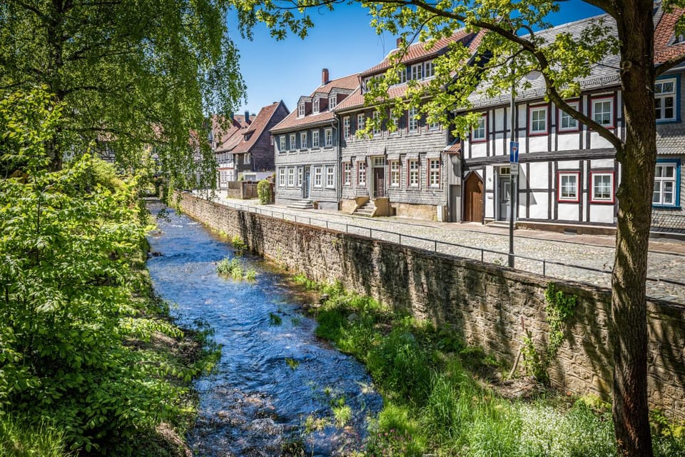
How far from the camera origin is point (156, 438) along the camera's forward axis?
6.30m

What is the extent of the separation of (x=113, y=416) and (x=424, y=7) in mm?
6090

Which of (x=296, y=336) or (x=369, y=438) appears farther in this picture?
(x=296, y=336)

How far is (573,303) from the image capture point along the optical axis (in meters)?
7.96

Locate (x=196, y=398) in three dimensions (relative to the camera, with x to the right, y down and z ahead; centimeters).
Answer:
(-262, 304, 856)

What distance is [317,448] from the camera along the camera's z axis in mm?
7199

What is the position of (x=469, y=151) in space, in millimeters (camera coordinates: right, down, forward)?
(6195, -3731, 23234)

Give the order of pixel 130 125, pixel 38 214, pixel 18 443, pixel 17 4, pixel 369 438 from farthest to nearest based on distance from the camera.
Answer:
pixel 130 125, pixel 17 4, pixel 369 438, pixel 38 214, pixel 18 443

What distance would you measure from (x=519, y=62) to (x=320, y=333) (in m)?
7.71

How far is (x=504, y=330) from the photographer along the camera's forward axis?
9367mm

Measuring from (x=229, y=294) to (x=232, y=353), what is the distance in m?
5.43

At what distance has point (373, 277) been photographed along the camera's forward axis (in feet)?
45.1

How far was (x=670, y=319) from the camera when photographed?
6.58 m

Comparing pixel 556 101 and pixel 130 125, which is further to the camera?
pixel 130 125

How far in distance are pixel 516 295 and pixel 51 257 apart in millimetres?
7604

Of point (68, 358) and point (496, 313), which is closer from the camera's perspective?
point (68, 358)

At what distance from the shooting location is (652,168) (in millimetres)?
5285

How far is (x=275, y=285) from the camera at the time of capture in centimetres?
1745

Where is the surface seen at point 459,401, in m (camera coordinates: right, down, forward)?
(1.89, 2.79, 7.71)

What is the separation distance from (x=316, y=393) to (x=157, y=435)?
131 inches

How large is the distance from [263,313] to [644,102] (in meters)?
11.2

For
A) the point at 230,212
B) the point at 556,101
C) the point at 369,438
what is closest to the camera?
the point at 556,101

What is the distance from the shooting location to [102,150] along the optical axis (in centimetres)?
1095
